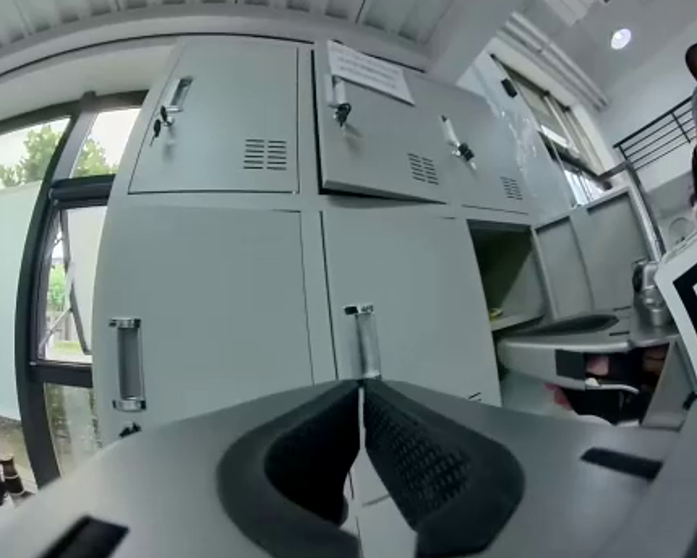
(1) I'd like the distance from the camera to the point at x=493, y=51.
(A) 1.315 metres (B) 2.618 metres
Solution: B
(2) I'd like the distance from the camera to the point at x=222, y=124.
(A) 0.241 metres (B) 0.347 metres (C) 0.500 metres (D) 0.167 metres
Solution: B
(3) I'd like the distance from the camera to the point at x=354, y=221.
(A) 0.052 metres (B) 0.372 metres (C) 0.101 metres (D) 0.194 metres
Solution: B
(4) I'd like the distance from the camera to the point at x=402, y=55.
(A) 1.697 metres (B) 1.210 metres
Solution: B
(5) I'd like the distance from the camera to the point at x=436, y=231.
(A) 0.206 metres (B) 0.050 metres (C) 0.418 metres (D) 0.101 metres
Solution: C
(6) I'd like the distance from the camera to the point at x=226, y=85.
(A) 0.364 metres (B) 0.660 metres (C) 1.199 metres
Solution: A
